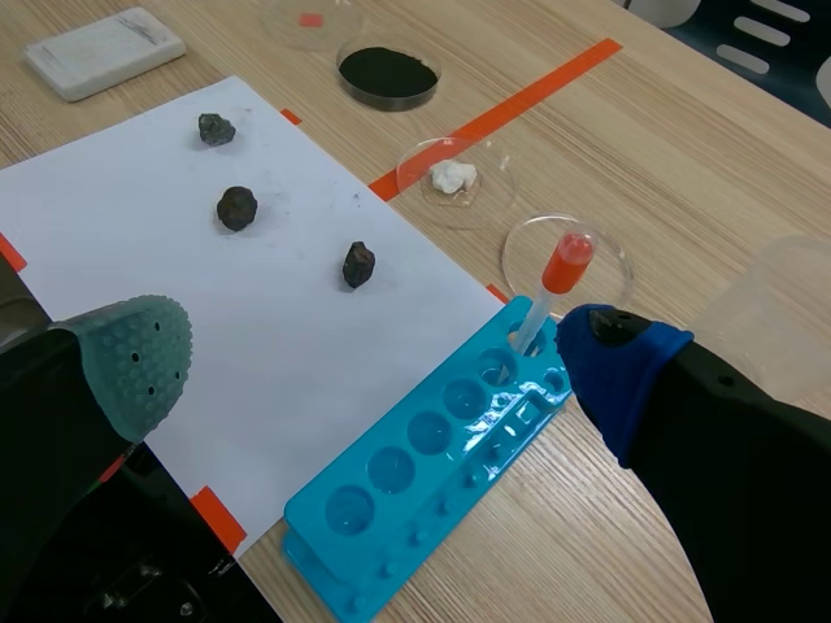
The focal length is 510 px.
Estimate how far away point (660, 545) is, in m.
0.271
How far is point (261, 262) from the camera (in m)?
0.328
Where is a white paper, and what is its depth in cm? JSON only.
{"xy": [304, 357], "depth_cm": 30.0}
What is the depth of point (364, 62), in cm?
43.6
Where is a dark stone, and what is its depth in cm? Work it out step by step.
Position in the image: (359, 265)
Edges: (352, 287), (364, 246)
Apparent size = sqrt((364 - 352)^2 + (287 - 246)^2) = 43 px
Real size: about 2.7 cm
Depth = focal length * real size / apparent size = 510 * 2.7 / 43 = 32.0 cm
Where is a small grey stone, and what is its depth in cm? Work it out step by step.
Position in the image: (217, 130)
Edges: (199, 129), (235, 129)
Apparent size = 235 - 199 = 36 px
Real size: about 2.5 cm
Depth = focal length * real size / apparent size = 510 * 2.5 / 36 = 35.4 cm
